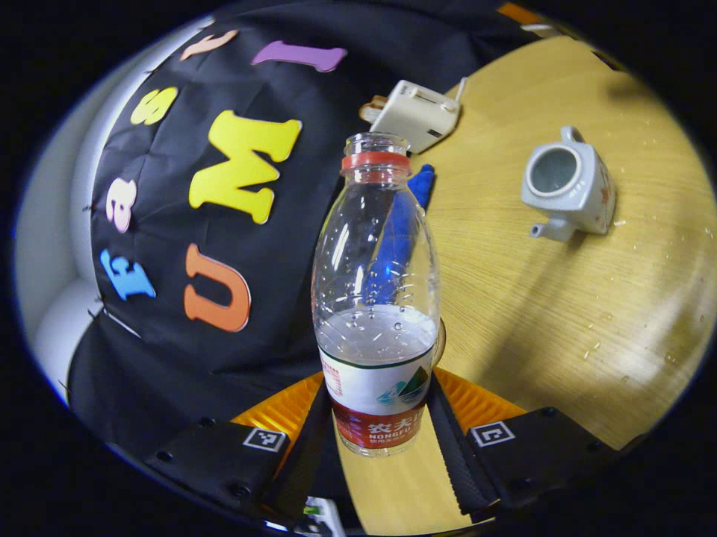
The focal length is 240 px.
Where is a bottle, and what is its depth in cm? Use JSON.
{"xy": [376, 274], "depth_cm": 8.9}
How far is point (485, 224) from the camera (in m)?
0.255
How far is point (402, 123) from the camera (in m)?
0.389
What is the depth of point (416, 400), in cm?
10.7
